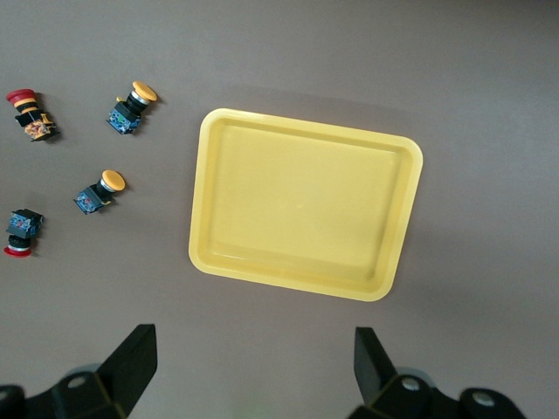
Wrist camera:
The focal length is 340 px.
I want to know how far the point at (529, 44) is from the camera. Tell me briefly.
=> 47.4 centimetres, roughly.
How far is the yellow tray near (306, 205) from where the picture was taken? Tell me briefly.
=> Roughly 55.0 centimetres from the viewpoint.
Could you estimate how far the point at (24, 180) is from the camera? Tell me briefly.
=> About 57.8 centimetres from the camera.
Looking at this photo, what's the depth of the point at (339, 299)? Tell me briefly.
=> 58.1 centimetres or so.
The point at (250, 272) — depth? Tell me briefly.
=> Depth: 55.8 centimetres.
